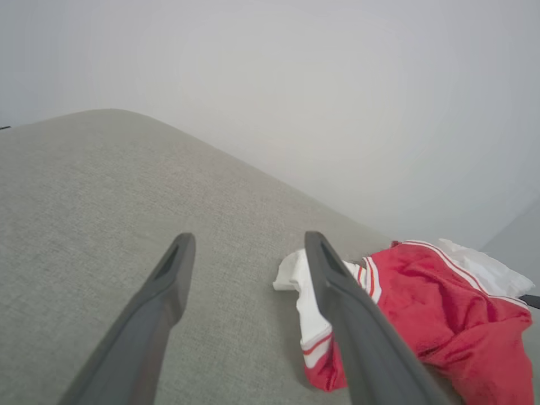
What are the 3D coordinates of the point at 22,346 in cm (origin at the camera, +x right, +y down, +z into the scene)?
(-15.8, 9.2, 16.1)

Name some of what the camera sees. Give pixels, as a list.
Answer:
- garment (434,304)

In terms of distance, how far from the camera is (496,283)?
33.7 centimetres

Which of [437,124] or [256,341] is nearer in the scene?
[256,341]

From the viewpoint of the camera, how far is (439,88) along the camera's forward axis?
548mm

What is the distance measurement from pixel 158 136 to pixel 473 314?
439mm

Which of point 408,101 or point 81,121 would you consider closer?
point 81,121

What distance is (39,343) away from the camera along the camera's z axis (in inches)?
6.53

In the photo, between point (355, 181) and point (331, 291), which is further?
point (355, 181)

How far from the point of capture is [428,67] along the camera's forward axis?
53.1 centimetres

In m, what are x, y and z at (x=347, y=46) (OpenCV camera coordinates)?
(0.151, -0.305, 0.530)

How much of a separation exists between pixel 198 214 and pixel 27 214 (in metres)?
0.153

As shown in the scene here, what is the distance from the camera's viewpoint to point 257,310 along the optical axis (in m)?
0.237

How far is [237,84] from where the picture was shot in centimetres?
59.3

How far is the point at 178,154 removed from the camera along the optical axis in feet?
1.235

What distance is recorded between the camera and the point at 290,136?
643 mm

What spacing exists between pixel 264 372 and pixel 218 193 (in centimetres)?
20.1
